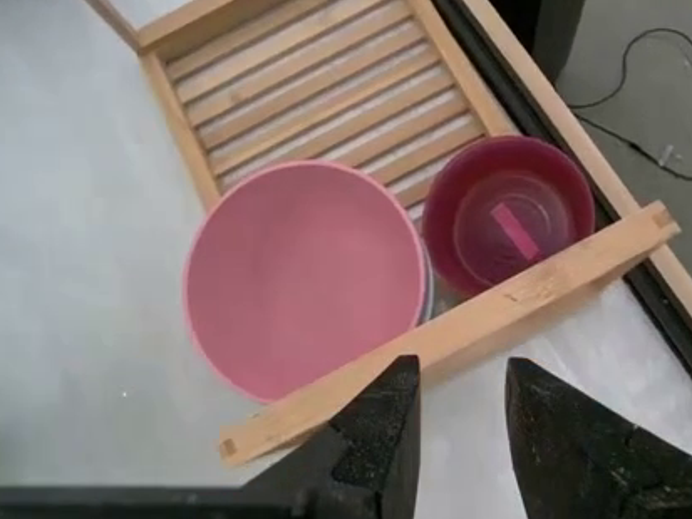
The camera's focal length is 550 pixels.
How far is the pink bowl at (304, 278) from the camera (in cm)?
33.0
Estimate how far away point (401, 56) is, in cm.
49.3
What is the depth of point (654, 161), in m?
1.317
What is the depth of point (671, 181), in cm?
130.4
